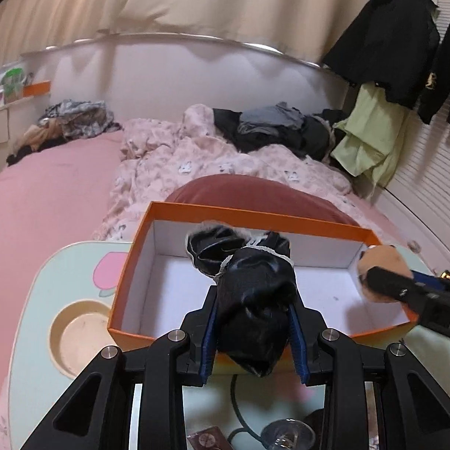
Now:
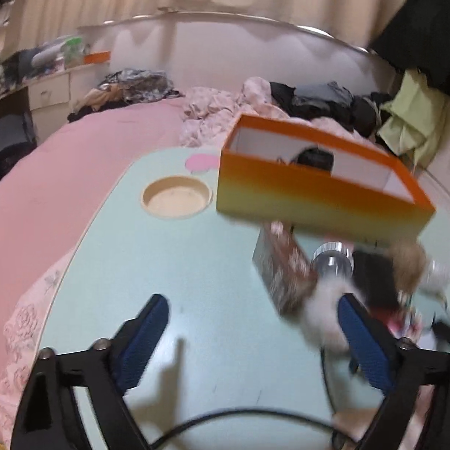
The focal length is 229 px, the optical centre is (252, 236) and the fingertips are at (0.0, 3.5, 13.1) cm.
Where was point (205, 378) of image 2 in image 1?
out of view
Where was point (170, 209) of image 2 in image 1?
[81, 353]
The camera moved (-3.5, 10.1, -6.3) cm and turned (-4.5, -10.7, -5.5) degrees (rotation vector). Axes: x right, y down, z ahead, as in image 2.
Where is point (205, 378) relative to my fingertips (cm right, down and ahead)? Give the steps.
Same point in image 1: out of view, so can't triangulate
Estimated depth ≈ 11.6 cm
Right of the camera ≈ -2.8 cm
Down from the camera ≈ 8.5 cm
From the fingertips = (right, down, depth) - fingertips = (-2.8, 8.5, 11.6) - (0.0, 3.5, 13.1) = (-2.8, 5.0, -1.5) cm
If I closed now, would that point be between the fingertips? no
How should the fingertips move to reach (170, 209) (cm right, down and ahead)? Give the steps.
Same point in image 1: (81, 353)
Lens distortion: too large to triangulate
Estimated depth ≈ 21.8 cm
Right of the camera ≈ -8.2 cm
Down from the camera ≈ -2.6 cm
From the fingertips = (right, down, depth) - fingertips = (-8.2, -2.6, 21.8) - (0.0, 3.5, 13.1) = (-8.2, -6.1, 8.7) cm
If I closed now, would that point be between the fingertips? no
